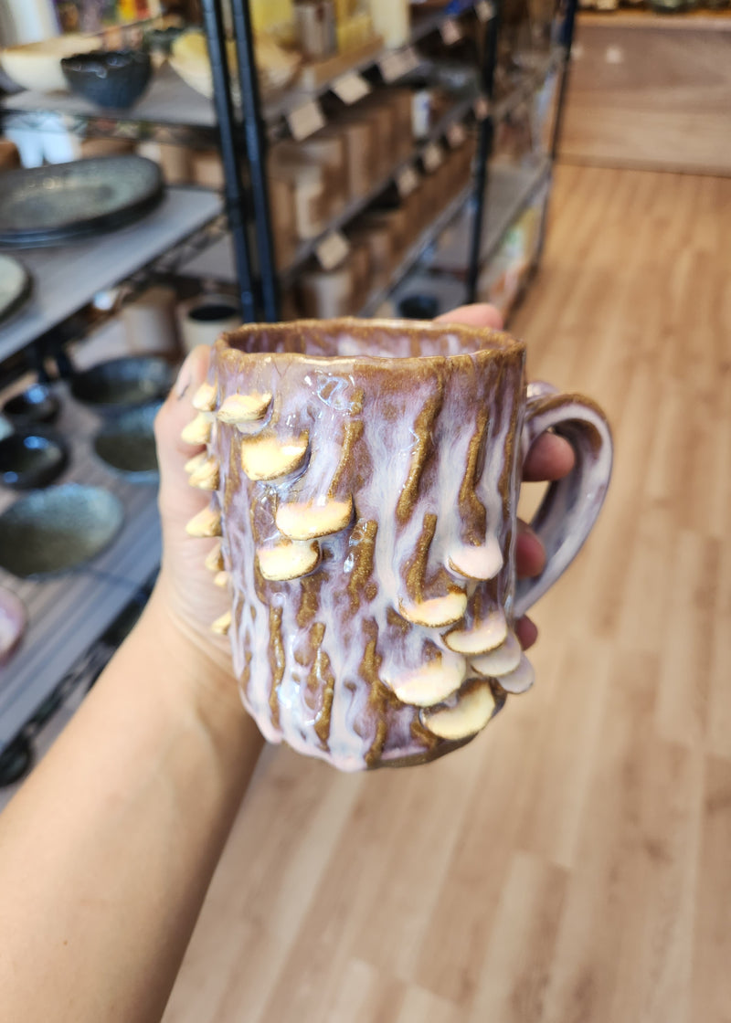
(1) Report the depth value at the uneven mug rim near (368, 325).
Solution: 11.5 in
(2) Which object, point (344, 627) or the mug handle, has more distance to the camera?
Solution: The mug handle
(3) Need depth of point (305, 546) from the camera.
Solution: 9.3 in
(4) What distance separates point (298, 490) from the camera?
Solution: 9.3 in
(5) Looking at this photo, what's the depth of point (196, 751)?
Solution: 14.3 in
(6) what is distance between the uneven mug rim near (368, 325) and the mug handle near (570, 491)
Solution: 3.0 in
